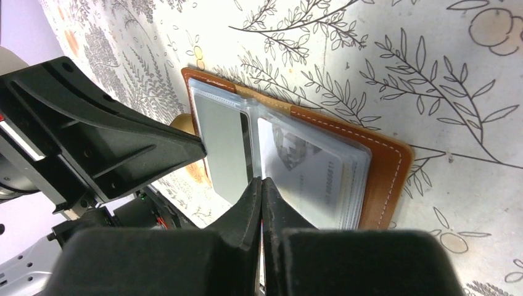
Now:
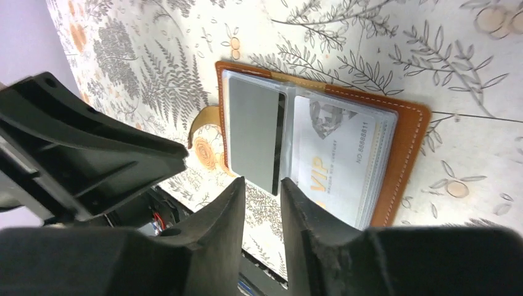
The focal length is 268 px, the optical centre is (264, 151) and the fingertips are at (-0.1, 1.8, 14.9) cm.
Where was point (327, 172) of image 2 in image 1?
[297, 208]
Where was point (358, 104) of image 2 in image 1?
[324, 136]
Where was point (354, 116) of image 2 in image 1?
[318, 152]
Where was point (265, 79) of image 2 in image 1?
[228, 95]
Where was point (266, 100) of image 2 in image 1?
[230, 117]
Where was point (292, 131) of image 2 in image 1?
[259, 155]
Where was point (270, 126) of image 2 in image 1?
[239, 145]
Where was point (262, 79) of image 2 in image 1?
[225, 94]
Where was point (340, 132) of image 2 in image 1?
[306, 168]
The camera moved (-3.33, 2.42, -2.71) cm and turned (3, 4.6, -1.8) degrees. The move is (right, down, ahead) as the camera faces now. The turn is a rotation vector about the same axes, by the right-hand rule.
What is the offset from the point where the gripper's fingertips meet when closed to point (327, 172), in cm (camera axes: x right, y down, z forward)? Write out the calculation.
In image 1: (297, 208)
Lens distortion: small
With the camera's turn undone = (297, 208) rotated by (-3, -4.6, 1.8) degrees = (274, 223)
Parallax in x = 274 - 327 = -53 px
Pixels from centre = 274 - 264 = 10 px
Depth = (focal length × move right - pixels from centre × move ahead) / parallax = (268 × (-3.33) - 10 × (-2.71)) / (-53) = (-892.44 - (-27.1)) / (-53) = -865.34 / (-53) = 16.3 cm
Right of the camera = (x - centre x) × depth / focal length = (327 - 264) × 16.3 / 268 = 3.8 cm
Down from the camera = (y - centre y) × depth / focal length = (172 - 151) × 16.3 / 268 = 1.3 cm
Offset = (right, down, depth) - fingertips = (3.8, 1.3, 16.3) - (-0.1, 1.8, 14.9) = (3.9, -0.5, 1.4) cm
Would closing now pinch that exact spot? maybe
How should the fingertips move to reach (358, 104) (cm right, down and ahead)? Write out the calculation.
In image 1: (324, 136)
Lens distortion: small
With the camera's turn undone = (324, 136) rotated by (-3, -4.6, 1.8) degrees = (302, 152)
Parallax in x = 302 - 358 = -56 px
Pixels from centre = 302 - 264 = 38 px
Depth = (focal length × move right - pixels from centre × move ahead) / parallax = (268 × (-3.33) - 38 × (-2.71)) / (-56) = (-892.44 - (-102.98)) / (-56) = -789.46 / (-56) = 14.1 cm
Right of the camera = (x - centre x) × depth / focal length = (358 - 264) × 14.1 / 268 = 4.9 cm
Down from the camera = (y - centre y) × depth / focal length = (104 - 151) × 14.1 / 268 = -2.5 cm
Offset = (right, down, depth) - fingertips = (4.9, -2.5, 14.1) - (-0.1, 1.8, 14.9) = (5.0, -4.3, -0.8) cm
Would closing now pinch that exact spot? no
